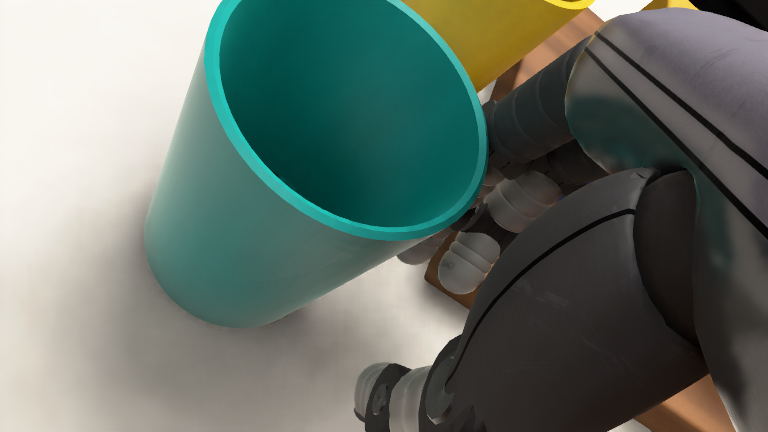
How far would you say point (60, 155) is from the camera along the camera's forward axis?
0.185 m

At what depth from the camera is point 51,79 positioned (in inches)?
7.60

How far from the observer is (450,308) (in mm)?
236

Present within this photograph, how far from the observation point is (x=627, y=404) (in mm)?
81

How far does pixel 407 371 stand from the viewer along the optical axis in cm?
13.5

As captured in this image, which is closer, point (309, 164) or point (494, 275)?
point (494, 275)

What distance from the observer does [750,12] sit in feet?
4.630

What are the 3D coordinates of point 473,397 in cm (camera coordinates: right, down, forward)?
(1.4, 2.8, 9.5)

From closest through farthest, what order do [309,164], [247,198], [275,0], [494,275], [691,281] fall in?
[691,281], [494,275], [247,198], [275,0], [309,164]

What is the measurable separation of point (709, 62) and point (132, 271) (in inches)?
6.27

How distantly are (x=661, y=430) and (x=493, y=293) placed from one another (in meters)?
0.213

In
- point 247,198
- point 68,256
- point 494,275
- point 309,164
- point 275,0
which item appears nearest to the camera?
point 494,275

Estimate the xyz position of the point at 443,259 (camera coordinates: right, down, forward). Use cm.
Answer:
(1.8, 1.3, 18.7)

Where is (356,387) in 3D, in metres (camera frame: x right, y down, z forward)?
(-0.007, 0.044, 0.156)

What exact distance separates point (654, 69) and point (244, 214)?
0.257ft

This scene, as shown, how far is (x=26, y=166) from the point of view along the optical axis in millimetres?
179

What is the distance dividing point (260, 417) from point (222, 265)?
2.42 inches

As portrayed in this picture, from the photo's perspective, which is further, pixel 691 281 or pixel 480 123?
pixel 480 123

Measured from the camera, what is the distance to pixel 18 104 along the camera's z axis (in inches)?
7.27

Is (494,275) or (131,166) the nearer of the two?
(494,275)

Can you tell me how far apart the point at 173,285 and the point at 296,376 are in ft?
0.161

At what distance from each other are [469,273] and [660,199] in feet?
0.360

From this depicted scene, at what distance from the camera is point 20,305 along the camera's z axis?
0.164m
